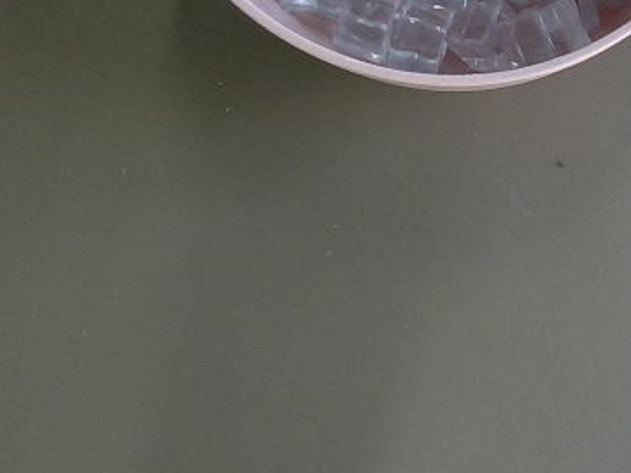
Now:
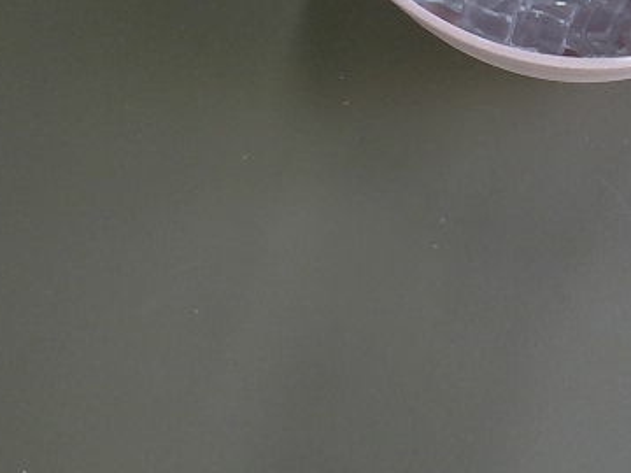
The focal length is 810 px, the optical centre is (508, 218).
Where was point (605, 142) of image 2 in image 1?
[495, 139]
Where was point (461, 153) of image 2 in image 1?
[350, 156]
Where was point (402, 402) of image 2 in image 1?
[304, 411]
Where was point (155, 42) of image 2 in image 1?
[16, 54]
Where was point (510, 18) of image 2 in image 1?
[386, 26]
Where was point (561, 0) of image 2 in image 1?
[438, 4]
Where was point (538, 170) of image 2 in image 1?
[429, 171]
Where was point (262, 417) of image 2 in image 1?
[161, 437]
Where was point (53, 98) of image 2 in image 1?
out of view
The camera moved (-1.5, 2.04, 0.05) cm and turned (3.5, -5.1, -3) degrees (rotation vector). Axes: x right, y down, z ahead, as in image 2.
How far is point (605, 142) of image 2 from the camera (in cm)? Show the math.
Same point in image 1: (495, 139)
Lens distortion: small
With the camera's turn undone = (495, 139) rotated by (-3.5, 5.1, 3) degrees = (570, 190)
Shift in y = 190 − 142 = 48 px
Pixels from centre = 190 − 218 = -28 px
Depth = (focal length × move down − pixels from centre × move ahead) ÷ shift = (810 × 2.04 − (-28) × 0.05) ÷ 48 = (1652.4 − (-1.4)) ÷ 48 = 1653.8 ÷ 48 = 34.5 cm
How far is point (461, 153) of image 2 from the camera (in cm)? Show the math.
Same point in image 1: (350, 156)
Lens distortion: small
With the camera's turn undone = (350, 156) rotated by (-3.5, 5.1, 3) degrees = (426, 200)
Shift in y = 200 − 153 = 47 px
Pixels from centre = 200 − 218 = -18 px
Depth = (focal length × move down − pixels from centre × move ahead) ÷ shift = (810 × 2.04 − (-18) × 0.05) ÷ 47 = (1652.4 − (-0.9)) ÷ 47 = 1653.3 ÷ 47 = 35.2 cm
